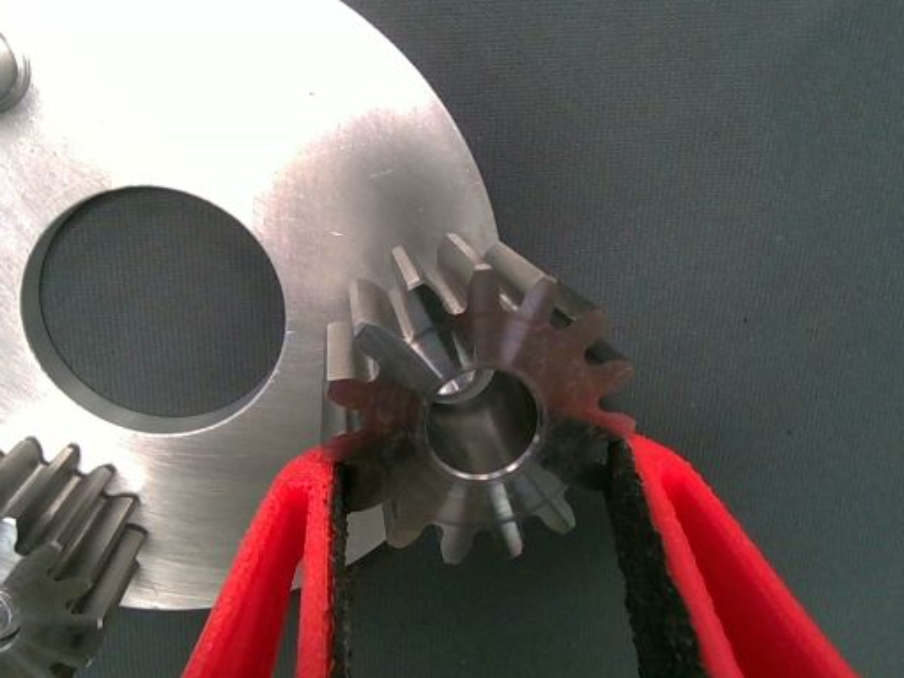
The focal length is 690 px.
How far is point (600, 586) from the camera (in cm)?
16.3
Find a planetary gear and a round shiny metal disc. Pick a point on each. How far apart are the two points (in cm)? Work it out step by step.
Planetary gear: pixel (469, 372), depth: about 8.6 cm
Round shiny metal disc: pixel (202, 73), depth: about 11.6 cm
Gap in the image plane: about 6.4 cm
Depth gap = 11.6 - 8.6 = 3.0 cm
Straight-line distance = sqrt(gap in the image plane^2 + depth gap^2) = sqrt(6.4^2 + 3.0^2) = 7.1 cm
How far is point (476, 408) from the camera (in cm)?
9.2
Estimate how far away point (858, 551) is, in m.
0.165
